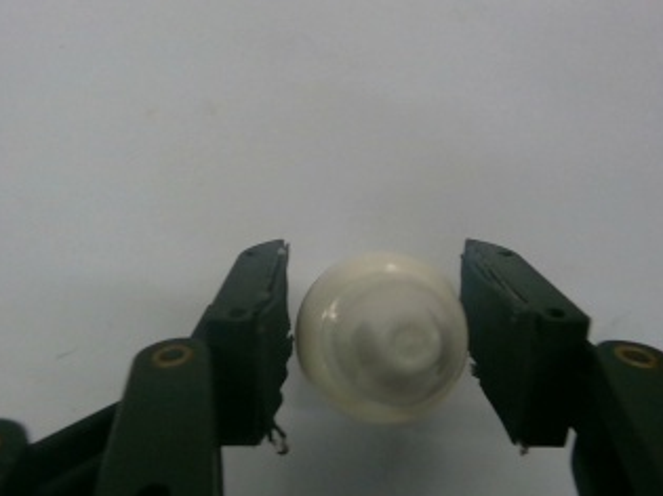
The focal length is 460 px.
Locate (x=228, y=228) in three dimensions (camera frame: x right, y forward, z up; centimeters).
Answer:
(-3.0, 13.6, 0.6)

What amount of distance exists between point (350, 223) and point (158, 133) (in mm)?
65

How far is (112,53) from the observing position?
5.77 inches

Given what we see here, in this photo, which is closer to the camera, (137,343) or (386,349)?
(386,349)

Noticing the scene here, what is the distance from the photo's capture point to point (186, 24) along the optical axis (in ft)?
0.48

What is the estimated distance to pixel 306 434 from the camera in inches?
4.94

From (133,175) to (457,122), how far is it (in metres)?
0.10

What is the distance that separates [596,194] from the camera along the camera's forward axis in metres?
0.13

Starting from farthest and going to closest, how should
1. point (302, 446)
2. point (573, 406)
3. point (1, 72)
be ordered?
point (1, 72) > point (302, 446) > point (573, 406)

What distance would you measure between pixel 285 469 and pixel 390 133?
10.1 centimetres

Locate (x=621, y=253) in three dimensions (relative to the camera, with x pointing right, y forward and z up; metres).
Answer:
(0.084, 0.131, -0.002)

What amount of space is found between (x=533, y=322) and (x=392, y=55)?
103mm

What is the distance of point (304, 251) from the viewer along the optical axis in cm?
13.4

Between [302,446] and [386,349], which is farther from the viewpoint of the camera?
[302,446]

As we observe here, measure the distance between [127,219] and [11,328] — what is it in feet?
0.15

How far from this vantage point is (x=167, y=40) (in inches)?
5.77

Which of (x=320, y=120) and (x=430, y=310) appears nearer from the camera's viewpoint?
(x=430, y=310)

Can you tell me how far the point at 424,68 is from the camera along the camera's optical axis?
5.60 inches

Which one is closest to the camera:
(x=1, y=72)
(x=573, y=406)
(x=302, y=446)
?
(x=573, y=406)

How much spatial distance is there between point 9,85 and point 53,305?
0.240ft

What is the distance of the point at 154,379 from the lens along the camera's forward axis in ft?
0.21

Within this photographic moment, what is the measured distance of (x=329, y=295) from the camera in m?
0.09

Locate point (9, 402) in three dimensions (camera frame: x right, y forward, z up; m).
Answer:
(-0.091, 0.129, -0.044)
